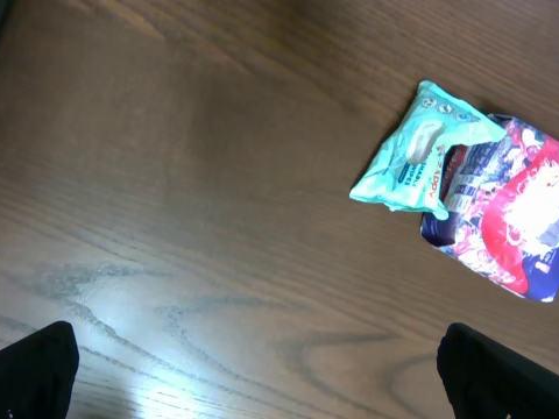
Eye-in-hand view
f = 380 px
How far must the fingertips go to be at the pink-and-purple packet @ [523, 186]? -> 311 millimetres
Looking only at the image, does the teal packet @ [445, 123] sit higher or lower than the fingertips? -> higher
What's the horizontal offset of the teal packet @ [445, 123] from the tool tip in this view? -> right by 159 millimetres
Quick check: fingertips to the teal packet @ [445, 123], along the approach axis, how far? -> 247 millimetres
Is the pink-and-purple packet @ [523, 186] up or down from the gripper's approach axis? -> down
